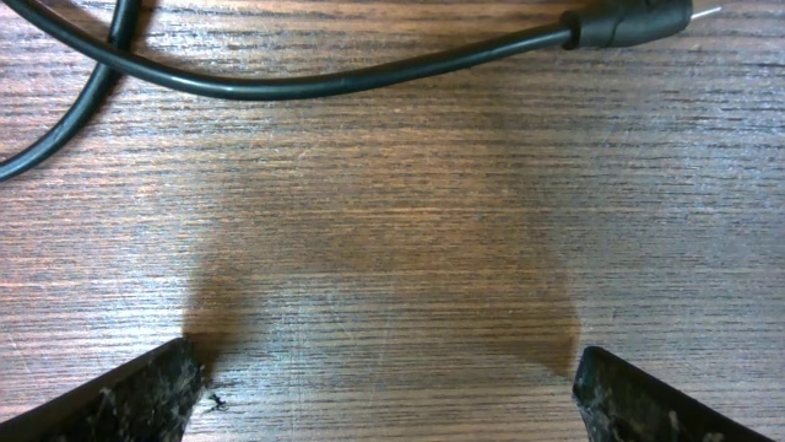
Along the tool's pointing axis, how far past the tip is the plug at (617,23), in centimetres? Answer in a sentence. The forward offset of the plug at (617,23) from the gripper's fingertips along the approach axis is 0.6 centimetres.
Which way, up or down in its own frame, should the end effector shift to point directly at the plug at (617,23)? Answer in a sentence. To aim directly at the plug at (617,23), the end effector must shift, in its own frame, up.
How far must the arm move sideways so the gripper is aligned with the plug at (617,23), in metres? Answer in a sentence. For the fingers to line up with the plug at (617,23), the hand should shift 0.040 metres right.
